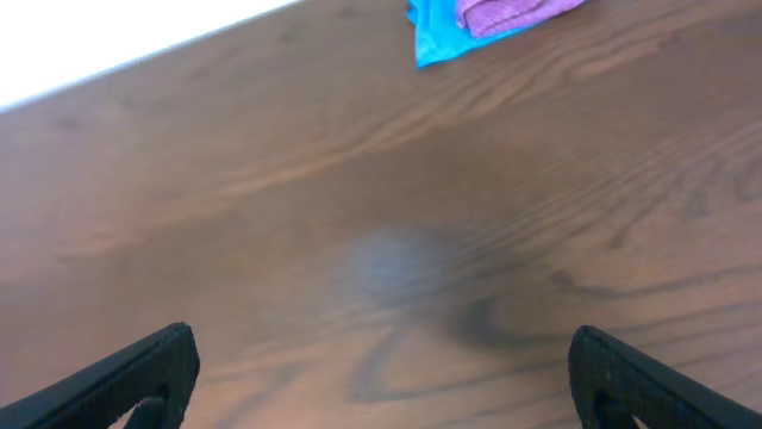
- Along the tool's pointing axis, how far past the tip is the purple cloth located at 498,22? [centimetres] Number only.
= 41.1
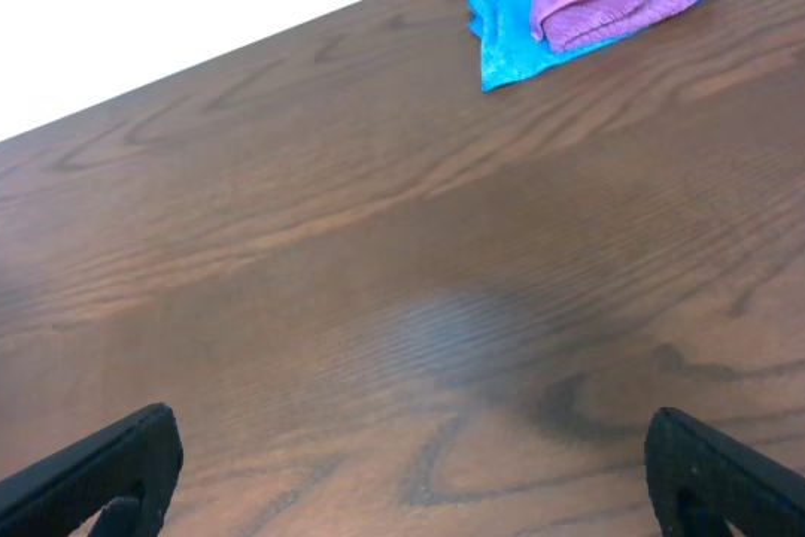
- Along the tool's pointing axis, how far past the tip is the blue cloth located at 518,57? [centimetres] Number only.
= 41.9
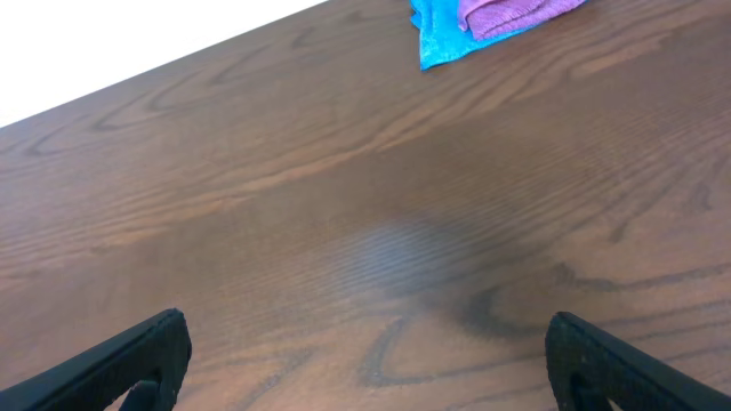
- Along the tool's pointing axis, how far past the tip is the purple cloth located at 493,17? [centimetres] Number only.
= 41.2
